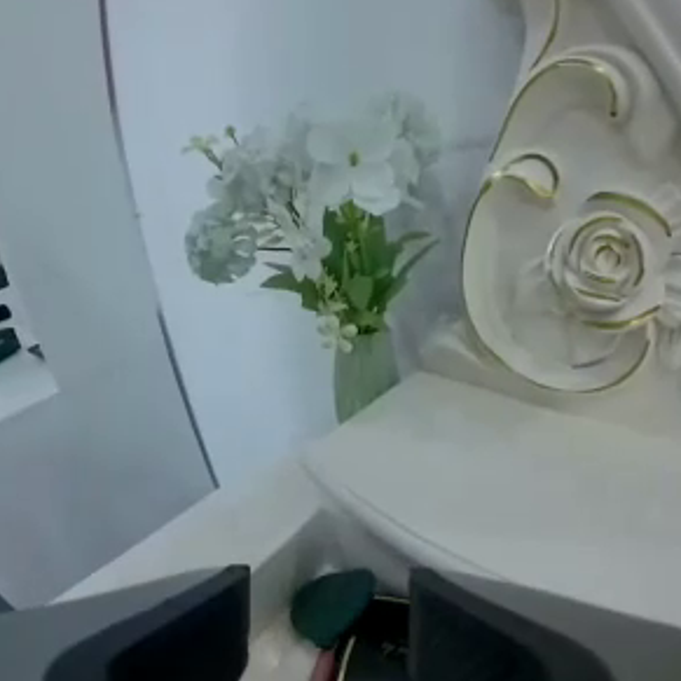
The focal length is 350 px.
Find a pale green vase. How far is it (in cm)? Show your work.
Position in the image: (366, 370)
Edges: (332, 380), (395, 374)
Apparent size = √((395 − 332)² + (380 − 374)²) = 63 px
Physical size ≈ 4.9 cm
Depth = focal length × physical size ÷ apparent size = 350 × 4.9 ÷ 63 = 27.2 cm
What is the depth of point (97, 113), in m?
0.487
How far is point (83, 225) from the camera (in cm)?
54.4
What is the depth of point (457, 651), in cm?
7.6
